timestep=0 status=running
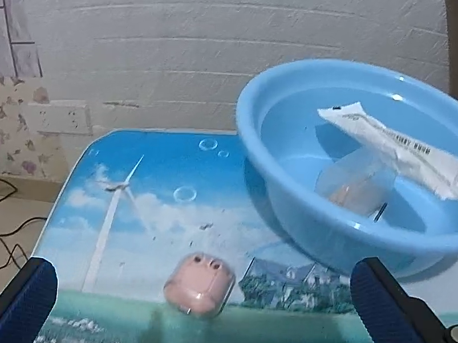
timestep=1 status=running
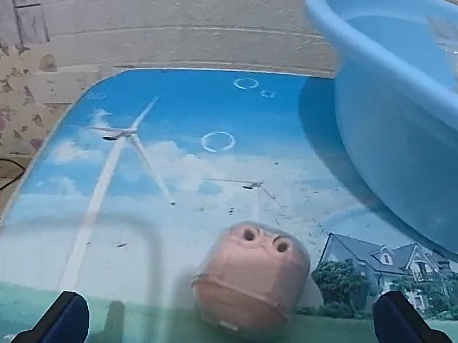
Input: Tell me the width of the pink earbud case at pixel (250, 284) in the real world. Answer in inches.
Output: 1.6
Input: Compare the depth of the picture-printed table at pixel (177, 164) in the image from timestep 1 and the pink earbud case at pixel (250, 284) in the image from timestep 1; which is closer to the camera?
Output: pink earbud case
